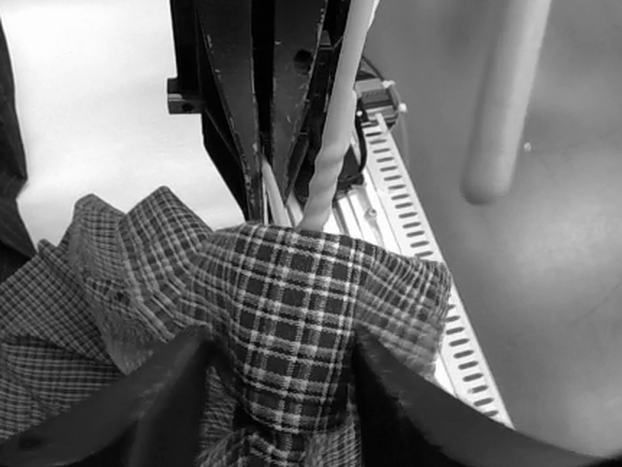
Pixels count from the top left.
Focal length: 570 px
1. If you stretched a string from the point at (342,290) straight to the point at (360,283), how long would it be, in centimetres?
0.6
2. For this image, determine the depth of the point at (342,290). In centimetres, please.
13.2
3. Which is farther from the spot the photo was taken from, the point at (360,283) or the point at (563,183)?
point at (563,183)
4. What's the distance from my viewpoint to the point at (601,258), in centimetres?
57.0
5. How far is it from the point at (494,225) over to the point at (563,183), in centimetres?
9.8
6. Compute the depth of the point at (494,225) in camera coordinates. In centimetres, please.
56.7
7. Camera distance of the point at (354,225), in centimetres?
54.4
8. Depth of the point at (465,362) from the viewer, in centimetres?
49.9
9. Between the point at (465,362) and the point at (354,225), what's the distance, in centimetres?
16.0
